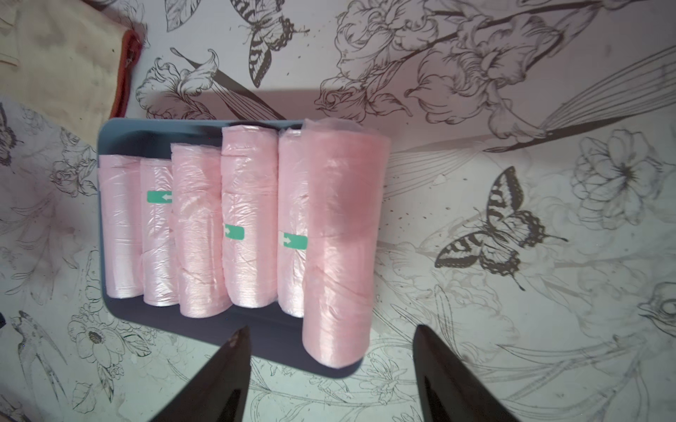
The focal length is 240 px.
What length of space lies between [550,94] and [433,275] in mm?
152

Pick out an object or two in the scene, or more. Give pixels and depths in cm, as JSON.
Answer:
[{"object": "slate-blue storage box", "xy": [120, 136], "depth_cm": 23.6}]

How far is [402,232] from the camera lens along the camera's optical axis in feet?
0.672

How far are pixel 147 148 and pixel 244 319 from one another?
0.200 meters

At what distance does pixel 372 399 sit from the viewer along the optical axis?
22.4cm

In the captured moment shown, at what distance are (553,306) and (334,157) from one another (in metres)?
0.200

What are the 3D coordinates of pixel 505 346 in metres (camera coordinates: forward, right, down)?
(0.192, 0.140, 0.106)

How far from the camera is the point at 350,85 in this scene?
0.676 feet

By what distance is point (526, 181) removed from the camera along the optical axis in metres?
0.180

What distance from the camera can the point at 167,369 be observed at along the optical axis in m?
0.283

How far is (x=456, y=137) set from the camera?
189mm

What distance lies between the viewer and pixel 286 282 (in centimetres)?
18.7

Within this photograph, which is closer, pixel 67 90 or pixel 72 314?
pixel 67 90

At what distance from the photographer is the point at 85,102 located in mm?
272

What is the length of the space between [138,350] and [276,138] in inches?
12.22

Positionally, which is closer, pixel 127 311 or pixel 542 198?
pixel 542 198

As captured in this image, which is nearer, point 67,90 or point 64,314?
point 67,90

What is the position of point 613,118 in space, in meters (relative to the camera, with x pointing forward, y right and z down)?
(0.166, 0.197, -0.058)
